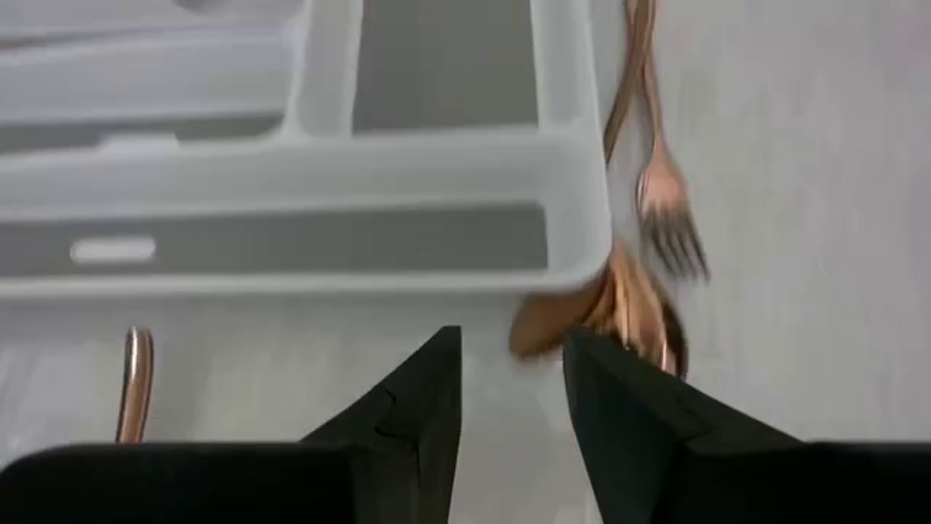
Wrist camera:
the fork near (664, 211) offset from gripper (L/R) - 8 cm right
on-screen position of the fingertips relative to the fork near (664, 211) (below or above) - below
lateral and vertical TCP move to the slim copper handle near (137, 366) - 15 cm left and 6 cm down
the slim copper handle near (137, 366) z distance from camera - 20 cm
